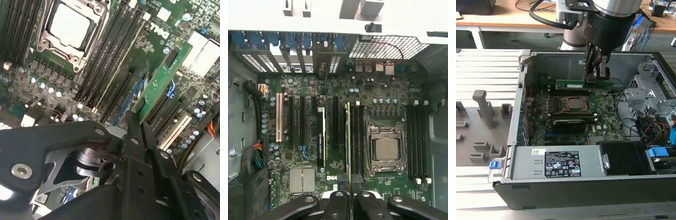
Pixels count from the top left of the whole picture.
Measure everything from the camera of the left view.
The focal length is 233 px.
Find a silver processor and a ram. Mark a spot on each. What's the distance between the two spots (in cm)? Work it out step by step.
Silver processor: at (69, 24), depth ~ 29.0 cm
Ram: at (165, 79), depth ~ 15.7 cm
Gap in the image plane ~ 14.0 cm
Depth gap = 29.0 - 15.7 = 13.3 cm
Distance = sqrt(gap in the image plane**2 + depth gap**2) = sqrt(14.0**2 + 13.3**2) = 19.3 cm
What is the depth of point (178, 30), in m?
0.284
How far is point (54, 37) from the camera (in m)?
0.300
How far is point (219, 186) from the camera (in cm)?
26.1
